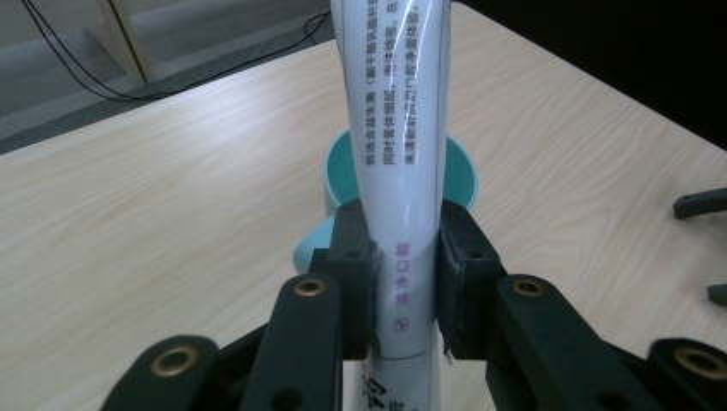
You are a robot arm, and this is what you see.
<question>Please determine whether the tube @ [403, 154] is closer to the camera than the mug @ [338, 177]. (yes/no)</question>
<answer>Yes</answer>
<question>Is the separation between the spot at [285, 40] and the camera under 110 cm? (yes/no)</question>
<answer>No</answer>
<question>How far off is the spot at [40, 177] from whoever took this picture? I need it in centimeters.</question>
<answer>29.8 cm</answer>
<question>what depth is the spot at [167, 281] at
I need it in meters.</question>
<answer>0.258 m</answer>
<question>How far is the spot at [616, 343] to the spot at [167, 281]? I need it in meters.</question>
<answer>0.322 m</answer>
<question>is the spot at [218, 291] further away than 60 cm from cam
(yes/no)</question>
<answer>No</answer>
